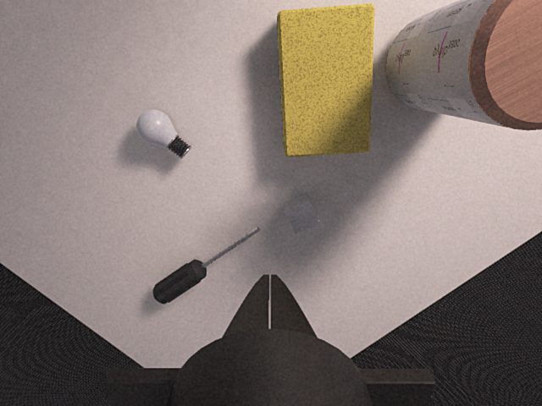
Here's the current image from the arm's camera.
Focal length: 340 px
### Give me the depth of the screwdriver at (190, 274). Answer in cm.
29.5 cm.

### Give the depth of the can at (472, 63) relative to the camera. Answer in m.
0.142 m.

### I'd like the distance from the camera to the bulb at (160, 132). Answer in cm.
24.8 cm.

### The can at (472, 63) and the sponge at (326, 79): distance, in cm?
10.3 cm.

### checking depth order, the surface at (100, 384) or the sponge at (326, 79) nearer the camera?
The sponge at (326, 79).

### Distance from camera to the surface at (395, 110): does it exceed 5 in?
Yes.

